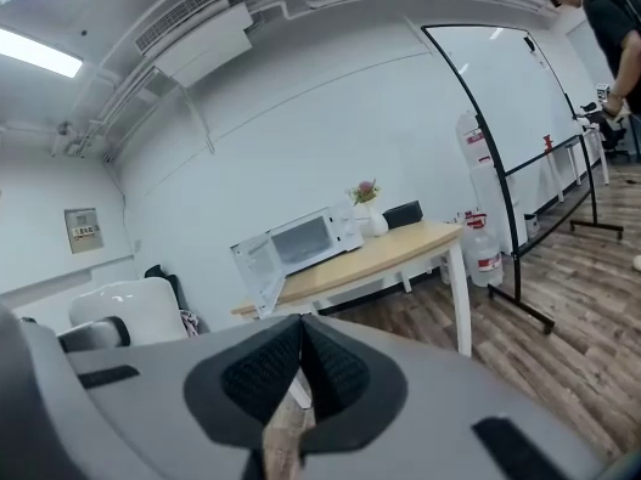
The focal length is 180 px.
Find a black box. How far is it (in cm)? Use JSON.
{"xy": [408, 214], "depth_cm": 92.2}
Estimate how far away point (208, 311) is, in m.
2.071
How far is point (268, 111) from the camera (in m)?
1.705
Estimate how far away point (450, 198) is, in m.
1.455
